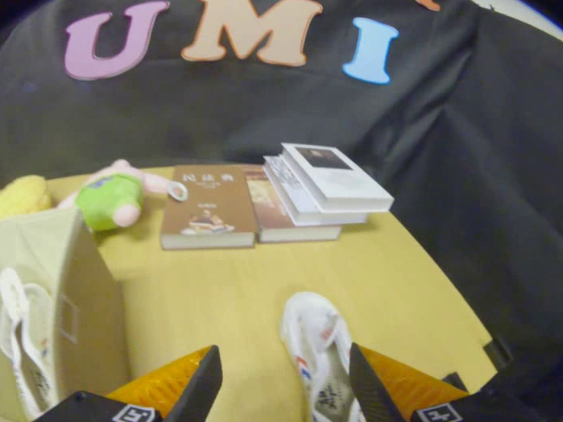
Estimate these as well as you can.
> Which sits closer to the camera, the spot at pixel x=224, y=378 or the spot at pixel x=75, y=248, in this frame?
the spot at pixel x=75, y=248
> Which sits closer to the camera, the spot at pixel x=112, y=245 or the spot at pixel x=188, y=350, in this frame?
the spot at pixel x=188, y=350
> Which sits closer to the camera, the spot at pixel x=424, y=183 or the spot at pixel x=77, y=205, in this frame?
the spot at pixel x=77, y=205
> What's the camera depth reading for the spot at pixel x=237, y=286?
39.2 cm
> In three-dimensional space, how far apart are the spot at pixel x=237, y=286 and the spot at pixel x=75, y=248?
25.6 cm
